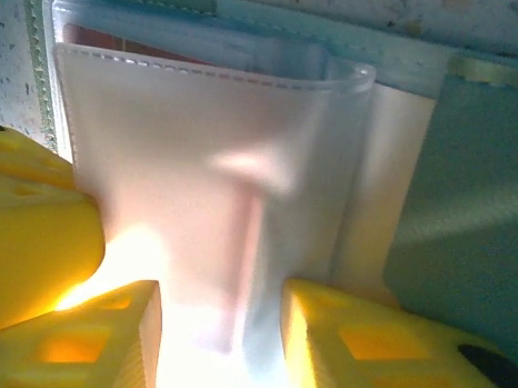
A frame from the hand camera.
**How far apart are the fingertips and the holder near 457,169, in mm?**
55mm, roughly.

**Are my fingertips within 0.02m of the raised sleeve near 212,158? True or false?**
false

